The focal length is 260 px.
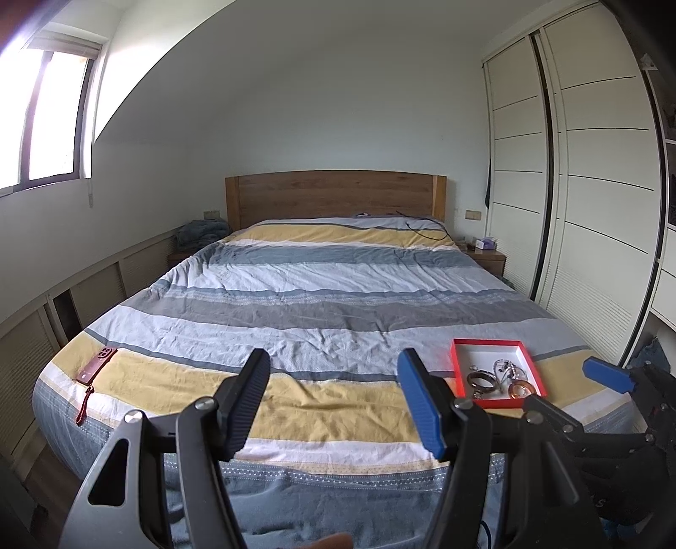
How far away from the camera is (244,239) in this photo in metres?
1.61

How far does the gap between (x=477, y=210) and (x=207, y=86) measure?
2.73 meters

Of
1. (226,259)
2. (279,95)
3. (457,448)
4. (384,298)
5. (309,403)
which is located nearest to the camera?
(457,448)

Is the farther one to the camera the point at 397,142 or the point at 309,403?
the point at 397,142

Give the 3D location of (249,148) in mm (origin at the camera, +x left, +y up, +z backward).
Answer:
(714, 1133, -1873)

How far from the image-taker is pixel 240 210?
2014 mm

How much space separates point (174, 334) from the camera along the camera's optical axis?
0.63 m

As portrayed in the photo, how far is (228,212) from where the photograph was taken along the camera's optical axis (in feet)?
6.61

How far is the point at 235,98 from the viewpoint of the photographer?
5.597ft

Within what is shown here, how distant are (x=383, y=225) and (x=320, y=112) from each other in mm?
1089

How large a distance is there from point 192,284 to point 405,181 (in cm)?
170.7

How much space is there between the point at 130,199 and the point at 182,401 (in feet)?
5.24

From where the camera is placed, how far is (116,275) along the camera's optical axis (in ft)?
4.08

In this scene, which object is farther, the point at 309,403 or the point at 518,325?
the point at 518,325

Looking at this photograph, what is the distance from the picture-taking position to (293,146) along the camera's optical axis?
6.165 feet

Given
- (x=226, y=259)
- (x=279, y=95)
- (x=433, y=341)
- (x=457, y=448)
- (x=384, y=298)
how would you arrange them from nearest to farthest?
(x=457, y=448) → (x=433, y=341) → (x=384, y=298) → (x=226, y=259) → (x=279, y=95)

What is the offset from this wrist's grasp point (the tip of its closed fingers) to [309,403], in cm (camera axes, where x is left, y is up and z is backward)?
(4.6, -18.7, -31.5)

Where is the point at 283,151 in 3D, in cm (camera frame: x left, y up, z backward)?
(41.7, 108.1, -189.1)

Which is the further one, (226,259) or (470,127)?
(470,127)

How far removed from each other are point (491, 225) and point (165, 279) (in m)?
2.45

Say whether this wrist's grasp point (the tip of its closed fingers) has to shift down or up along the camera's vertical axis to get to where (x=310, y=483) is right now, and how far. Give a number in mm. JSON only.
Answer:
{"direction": "down", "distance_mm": 245}

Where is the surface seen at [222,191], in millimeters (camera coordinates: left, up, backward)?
(966, 809, -1998)

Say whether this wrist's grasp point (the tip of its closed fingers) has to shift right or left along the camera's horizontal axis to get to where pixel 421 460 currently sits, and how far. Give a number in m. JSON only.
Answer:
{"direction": "right", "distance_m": 0.135}

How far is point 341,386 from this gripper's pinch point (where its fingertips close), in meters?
0.40

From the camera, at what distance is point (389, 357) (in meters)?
0.59

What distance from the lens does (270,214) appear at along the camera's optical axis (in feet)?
6.63

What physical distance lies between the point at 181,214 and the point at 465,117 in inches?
104.89
